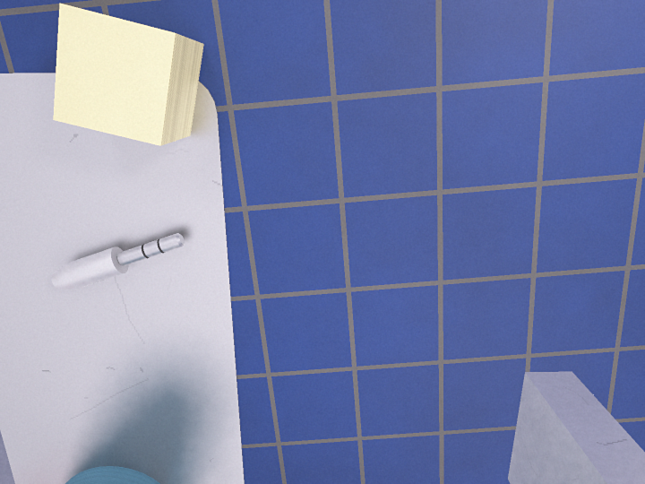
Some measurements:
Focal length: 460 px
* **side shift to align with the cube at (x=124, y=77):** left by 2.1 inches
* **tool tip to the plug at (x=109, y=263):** 5.7 inches
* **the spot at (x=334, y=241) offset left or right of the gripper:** right by 0.7 inches
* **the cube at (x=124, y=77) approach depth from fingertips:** 3.7 inches
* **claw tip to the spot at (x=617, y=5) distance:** 7.9 inches
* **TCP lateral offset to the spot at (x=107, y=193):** left by 3.2 inches
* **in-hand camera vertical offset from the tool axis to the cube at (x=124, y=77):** up by 2.3 inches
